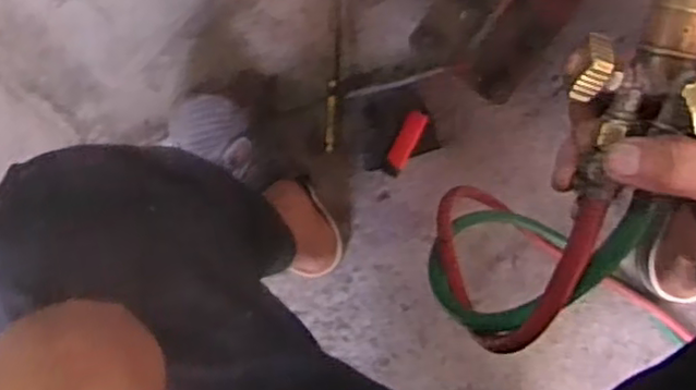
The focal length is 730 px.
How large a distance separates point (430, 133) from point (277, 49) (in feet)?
0.70

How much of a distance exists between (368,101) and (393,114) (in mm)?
34

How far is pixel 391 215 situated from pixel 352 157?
0.275 feet

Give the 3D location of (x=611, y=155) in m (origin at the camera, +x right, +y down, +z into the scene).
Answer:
(0.114, -0.017, 0.317)

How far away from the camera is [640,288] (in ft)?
2.74

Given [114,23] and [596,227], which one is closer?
[596,227]

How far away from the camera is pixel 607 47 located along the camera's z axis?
305 millimetres

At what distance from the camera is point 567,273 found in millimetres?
365

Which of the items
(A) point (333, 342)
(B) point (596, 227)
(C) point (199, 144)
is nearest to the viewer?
(B) point (596, 227)

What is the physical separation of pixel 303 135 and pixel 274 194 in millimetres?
104

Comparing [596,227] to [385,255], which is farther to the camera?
[385,255]

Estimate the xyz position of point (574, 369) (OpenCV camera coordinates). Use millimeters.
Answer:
(268, 207, 863)

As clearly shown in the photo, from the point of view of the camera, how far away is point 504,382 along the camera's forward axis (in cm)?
87.8

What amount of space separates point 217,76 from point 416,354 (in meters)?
0.42

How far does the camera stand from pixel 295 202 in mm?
817

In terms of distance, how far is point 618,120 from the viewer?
0.32 m

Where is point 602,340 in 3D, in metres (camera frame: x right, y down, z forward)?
(0.297, 0.170, 0.851)

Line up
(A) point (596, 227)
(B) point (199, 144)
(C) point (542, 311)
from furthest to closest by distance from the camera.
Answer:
(B) point (199, 144) > (C) point (542, 311) > (A) point (596, 227)

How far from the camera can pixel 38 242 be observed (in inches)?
16.00

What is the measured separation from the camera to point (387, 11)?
2.740 feet

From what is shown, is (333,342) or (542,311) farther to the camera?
(333,342)

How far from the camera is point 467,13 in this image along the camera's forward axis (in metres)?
0.72

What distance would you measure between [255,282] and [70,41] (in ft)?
1.64
